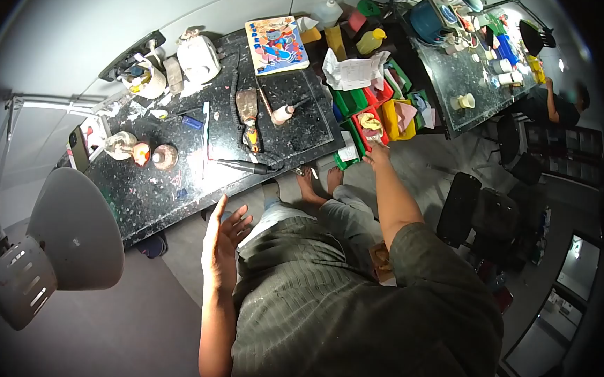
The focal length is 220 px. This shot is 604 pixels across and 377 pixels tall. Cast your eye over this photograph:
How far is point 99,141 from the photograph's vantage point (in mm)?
422

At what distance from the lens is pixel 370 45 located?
630mm

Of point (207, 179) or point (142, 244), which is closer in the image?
point (207, 179)

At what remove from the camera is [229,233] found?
37.5cm

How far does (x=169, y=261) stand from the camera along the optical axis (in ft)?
4.21

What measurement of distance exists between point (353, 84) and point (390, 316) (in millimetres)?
714

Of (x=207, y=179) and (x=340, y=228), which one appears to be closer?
(x=207, y=179)

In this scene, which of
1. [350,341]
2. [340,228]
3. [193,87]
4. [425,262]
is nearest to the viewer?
[350,341]

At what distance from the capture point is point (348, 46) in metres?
0.69

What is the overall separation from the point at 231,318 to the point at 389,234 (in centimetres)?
35.6

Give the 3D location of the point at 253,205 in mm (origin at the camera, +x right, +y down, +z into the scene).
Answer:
(-295, 103, 1292)

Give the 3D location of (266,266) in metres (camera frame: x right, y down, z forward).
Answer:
(-0.068, 0.153, 0.395)

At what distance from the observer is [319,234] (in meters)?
0.51

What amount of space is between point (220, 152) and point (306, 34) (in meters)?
0.52

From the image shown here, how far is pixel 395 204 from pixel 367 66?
1.499 feet

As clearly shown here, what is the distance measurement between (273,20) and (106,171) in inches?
29.16

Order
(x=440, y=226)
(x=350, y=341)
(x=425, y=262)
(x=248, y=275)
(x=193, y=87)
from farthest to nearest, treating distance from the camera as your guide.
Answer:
1. (x=440, y=226)
2. (x=193, y=87)
3. (x=248, y=275)
4. (x=425, y=262)
5. (x=350, y=341)

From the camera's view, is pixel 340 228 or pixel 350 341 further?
pixel 340 228

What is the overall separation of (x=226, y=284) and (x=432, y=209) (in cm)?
181.6

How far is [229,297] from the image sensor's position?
0.32 metres

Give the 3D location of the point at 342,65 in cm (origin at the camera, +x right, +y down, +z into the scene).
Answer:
(13.4, -39.2, 59.6)

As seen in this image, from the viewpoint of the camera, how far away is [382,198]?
0.52 m

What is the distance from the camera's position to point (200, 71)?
48.4 cm
